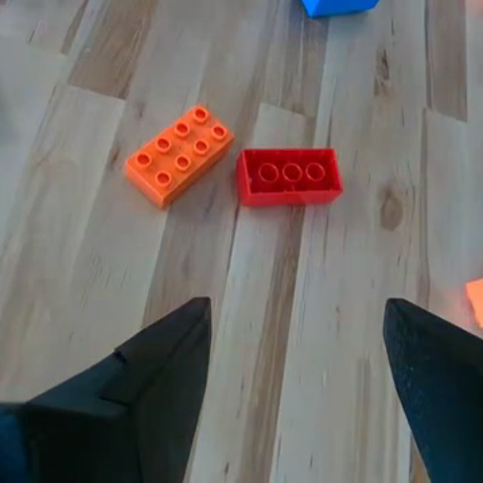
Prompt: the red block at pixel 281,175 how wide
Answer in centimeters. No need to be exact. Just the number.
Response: 4

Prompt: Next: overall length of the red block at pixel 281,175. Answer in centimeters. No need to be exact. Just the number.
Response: 7

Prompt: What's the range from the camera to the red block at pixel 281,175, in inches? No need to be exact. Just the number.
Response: 11

